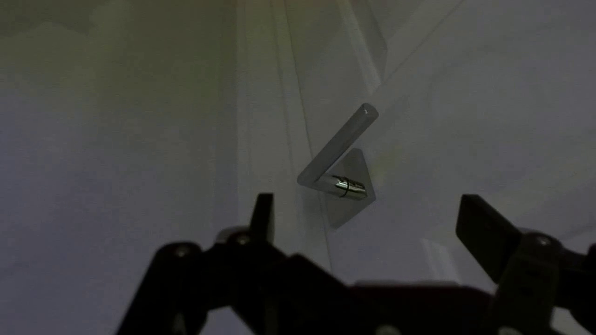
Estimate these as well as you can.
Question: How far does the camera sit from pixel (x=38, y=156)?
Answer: about 41.9cm

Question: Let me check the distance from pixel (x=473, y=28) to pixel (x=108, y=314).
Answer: about 45.9cm

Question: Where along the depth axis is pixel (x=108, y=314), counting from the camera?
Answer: about 35.4cm

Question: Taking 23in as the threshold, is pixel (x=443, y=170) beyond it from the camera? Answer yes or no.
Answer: no

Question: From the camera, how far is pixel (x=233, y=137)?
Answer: about 45.9cm

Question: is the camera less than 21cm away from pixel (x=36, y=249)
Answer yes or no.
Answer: no

